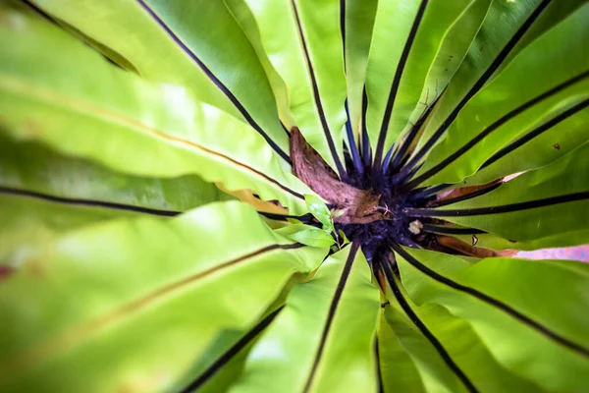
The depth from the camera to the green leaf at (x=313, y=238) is 57.4 cm.
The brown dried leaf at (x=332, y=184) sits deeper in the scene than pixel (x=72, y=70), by 26.5 cm.
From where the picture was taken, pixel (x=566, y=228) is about 54.6 cm away.
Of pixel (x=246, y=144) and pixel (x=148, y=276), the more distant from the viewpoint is pixel (x=246, y=144).
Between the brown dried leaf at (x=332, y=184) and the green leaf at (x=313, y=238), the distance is 11.8 cm.
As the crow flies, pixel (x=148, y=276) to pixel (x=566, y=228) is 43.8 cm.
